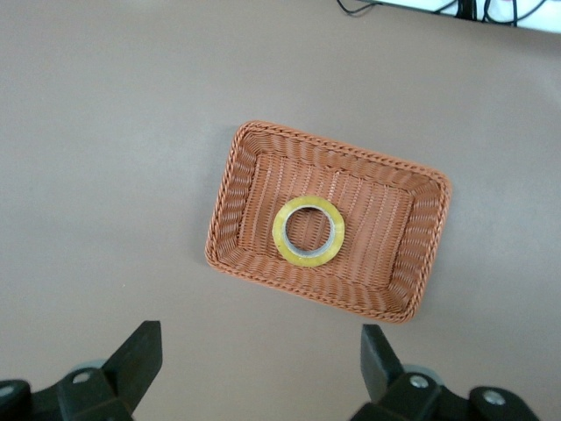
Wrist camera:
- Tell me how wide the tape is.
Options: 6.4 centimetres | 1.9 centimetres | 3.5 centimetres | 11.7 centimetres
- 11.7 centimetres
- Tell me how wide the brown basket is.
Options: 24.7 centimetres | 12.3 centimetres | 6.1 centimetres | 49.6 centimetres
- 24.7 centimetres
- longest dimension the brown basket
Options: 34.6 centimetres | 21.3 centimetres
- 34.6 centimetres
